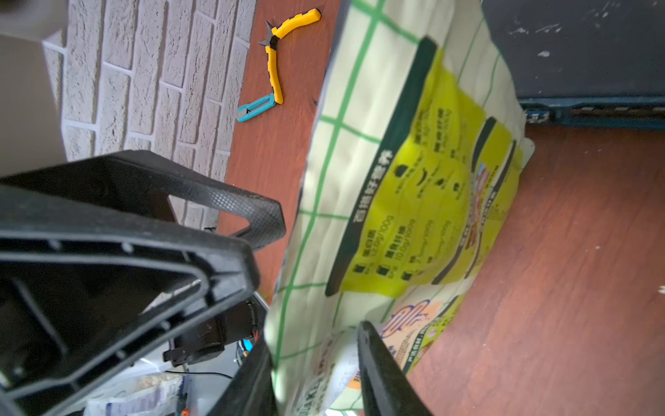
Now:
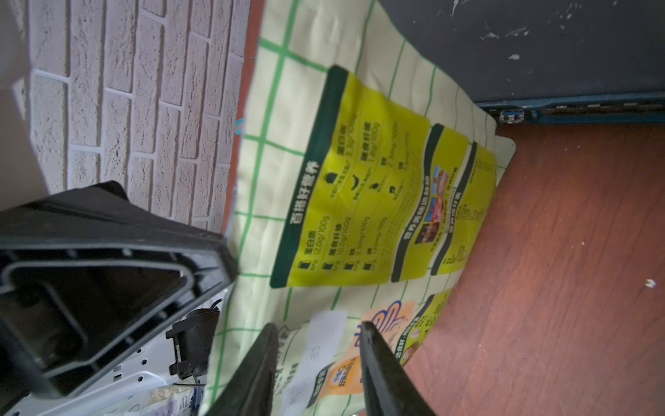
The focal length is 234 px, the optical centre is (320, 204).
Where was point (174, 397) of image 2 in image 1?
[162, 385]
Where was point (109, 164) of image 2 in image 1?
[104, 143]
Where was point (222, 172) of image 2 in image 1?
[221, 159]
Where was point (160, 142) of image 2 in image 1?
[159, 124]
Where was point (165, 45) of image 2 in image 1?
[168, 22]
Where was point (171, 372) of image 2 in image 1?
[165, 359]
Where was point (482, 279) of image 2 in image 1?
[491, 278]
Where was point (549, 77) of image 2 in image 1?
[579, 76]
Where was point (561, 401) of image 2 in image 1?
[564, 402]
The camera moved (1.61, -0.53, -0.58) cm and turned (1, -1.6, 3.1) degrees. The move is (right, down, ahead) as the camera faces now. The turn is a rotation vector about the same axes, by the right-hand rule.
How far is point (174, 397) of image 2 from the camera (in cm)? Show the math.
In image 1: (162, 385)
Lens distortion: small, but non-square pixels can throw off triangulation
Estimated depth ≈ 64.8 cm
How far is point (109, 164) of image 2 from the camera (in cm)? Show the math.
In image 1: (104, 143)
Lens distortion: small
Corrected for the turn = (104, 143) rotated by (-1, 1.6, -3.1) degrees = (114, 160)
Parallax in x = 114 - 109 = 5 px, too small to triangulate
Estimated depth ≈ 50.2 cm
